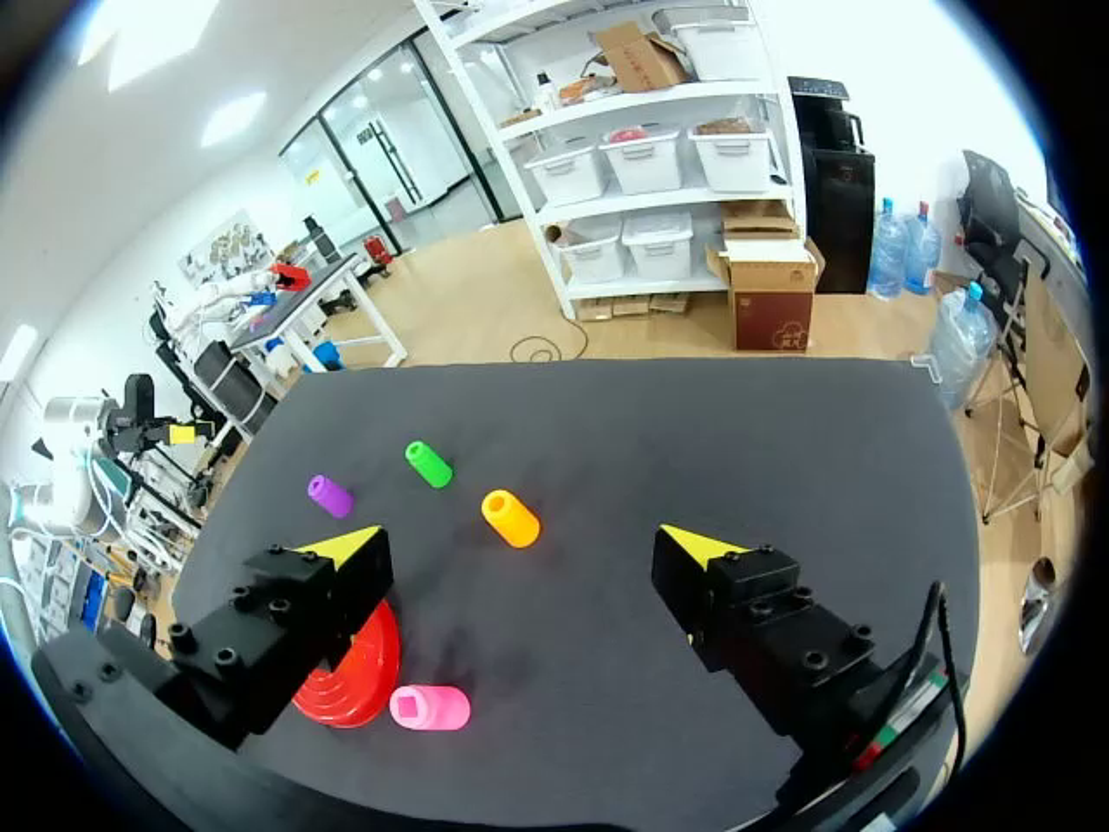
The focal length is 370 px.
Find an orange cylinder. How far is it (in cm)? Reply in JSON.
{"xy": [513, 520], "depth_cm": 29.1}
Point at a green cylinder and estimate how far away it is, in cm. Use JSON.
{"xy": [421, 455], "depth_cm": 36.9}
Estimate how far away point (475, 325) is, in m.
2.207
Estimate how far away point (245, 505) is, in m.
0.523
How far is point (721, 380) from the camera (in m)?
0.345
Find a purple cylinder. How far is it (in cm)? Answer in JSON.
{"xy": [337, 501], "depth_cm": 40.2}
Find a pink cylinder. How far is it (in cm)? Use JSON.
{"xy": [418, 706], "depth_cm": 17.8}
